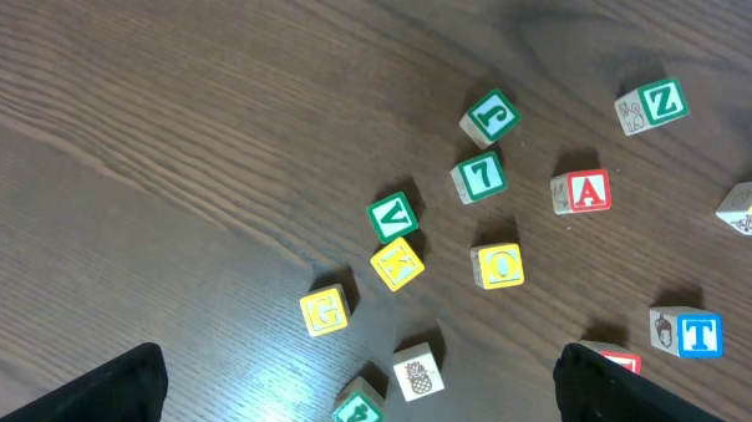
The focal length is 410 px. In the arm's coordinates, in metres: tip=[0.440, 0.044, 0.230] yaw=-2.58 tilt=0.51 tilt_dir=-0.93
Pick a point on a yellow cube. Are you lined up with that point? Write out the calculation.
Yellow cube: at (399, 267)
Going straight down, the gripper lands at: (366, 280)
Error right in the picture ≈ 0.025 m
Error up in the picture ≈ 0.013 m
Picture right, in the arm's axes = (cos(yaw), sin(yaw)) = (cos(-2.58), sin(-2.58)) = (-0.846, -0.533)
Picture up, in the arm's axes = (-sin(yaw), cos(yaw)) = (0.533, -0.846)
Move = error right × picture right + error up × picture up = 0.025 × (-0.846, -0.533) + 0.013 × (0.533, -0.846) = (-0.014, -0.024) m
Target = tip + move = (0.440, 0.044) + (-0.014, -0.024) = (0.426, 0.020) m
Distance to move = √((-0.014)² + (-0.024)²) = 0.028 m
Lined up (within 0.02 m)? 0.028 ≥ 0.02, so no
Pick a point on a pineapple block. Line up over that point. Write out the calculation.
Pineapple block: at (416, 367)
Going straight down, the gripper lands at: (366, 280)
Error right in the picture ≈ 0.039 m
Error up in the picture ≈ -0.061 m
Picture right, in the arm's axes = (cos(yaw), sin(yaw)) = (cos(-2.58), sin(-2.58)) = (-0.846, -0.533)
Picture up, in the arm's axes = (-sin(yaw), cos(yaw)) = (0.533, -0.846)
Move = error right × picture right + error up × picture up = 0.039 × (-0.846, -0.533) + (-0.061) × (0.533, -0.846) = (-0.066, 0.031) m
Target = tip + move = (0.440, 0.044) + (-0.066, 0.031) = (0.374, 0.075) m
Distance to move = √((-0.066)² + 0.031²) = 0.073 m
Lined up to begin with (within 0.02 m)? 0.073 ≥ 0.02, so no
